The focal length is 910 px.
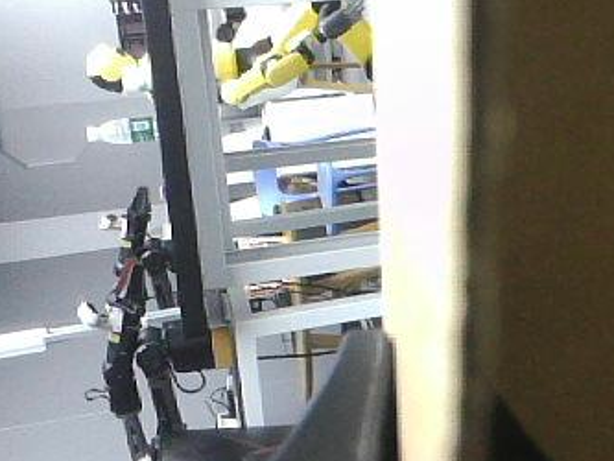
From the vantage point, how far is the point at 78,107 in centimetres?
546.5

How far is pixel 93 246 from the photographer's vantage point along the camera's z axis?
5.572m

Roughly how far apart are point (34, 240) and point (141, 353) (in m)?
3.672

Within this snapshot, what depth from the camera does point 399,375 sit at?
4.14 inches

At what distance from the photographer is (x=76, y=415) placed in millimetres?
4032

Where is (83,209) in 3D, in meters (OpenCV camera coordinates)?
(-1.332, -0.137, 5.684)

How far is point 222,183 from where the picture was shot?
6.719 feet

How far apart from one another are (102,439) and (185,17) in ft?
8.120

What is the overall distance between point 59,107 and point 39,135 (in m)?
0.200

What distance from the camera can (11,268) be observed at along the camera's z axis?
17.940ft

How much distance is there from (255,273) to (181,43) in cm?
72.0

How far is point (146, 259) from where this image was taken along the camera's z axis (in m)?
2.405

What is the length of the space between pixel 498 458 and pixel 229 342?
2.287 metres

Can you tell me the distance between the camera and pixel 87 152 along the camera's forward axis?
5.564 m

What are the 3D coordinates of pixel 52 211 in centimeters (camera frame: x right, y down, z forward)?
(-150.9, -12.6, 567.3)

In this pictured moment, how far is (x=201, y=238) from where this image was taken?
2102mm

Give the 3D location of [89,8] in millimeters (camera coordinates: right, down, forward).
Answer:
(-1236, -1276, 5298)

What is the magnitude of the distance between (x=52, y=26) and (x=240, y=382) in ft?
11.505
